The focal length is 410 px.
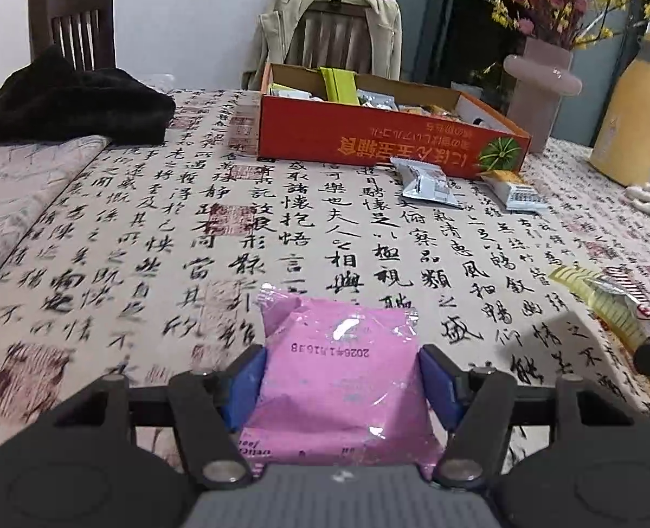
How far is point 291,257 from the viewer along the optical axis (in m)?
0.29

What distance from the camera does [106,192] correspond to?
32.8 centimetres

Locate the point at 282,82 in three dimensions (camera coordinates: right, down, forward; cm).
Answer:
(-6.7, -27.4, 57.2)

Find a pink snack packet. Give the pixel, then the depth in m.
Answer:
(340,381), 0.130 m

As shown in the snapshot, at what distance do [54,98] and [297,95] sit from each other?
0.32 m

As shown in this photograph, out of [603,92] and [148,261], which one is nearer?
[148,261]

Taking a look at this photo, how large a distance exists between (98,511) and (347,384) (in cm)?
9.4

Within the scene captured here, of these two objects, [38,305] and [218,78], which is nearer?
[38,305]

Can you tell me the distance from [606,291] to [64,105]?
1.811ft

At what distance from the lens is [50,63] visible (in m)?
0.39

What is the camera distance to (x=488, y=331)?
25.2cm

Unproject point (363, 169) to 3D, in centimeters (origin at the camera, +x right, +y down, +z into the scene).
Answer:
(4.2, -10.3, 43.6)

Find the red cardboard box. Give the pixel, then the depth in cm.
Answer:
[378,148], 42.6 cm

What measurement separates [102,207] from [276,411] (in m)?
0.27

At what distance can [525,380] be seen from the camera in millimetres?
220

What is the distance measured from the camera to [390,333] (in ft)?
0.49

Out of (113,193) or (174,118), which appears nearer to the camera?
(113,193)

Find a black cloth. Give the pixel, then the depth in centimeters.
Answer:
(75, 105), 39.3 centimeters

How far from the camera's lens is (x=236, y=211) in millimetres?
330

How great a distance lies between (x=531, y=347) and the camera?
0.24 meters
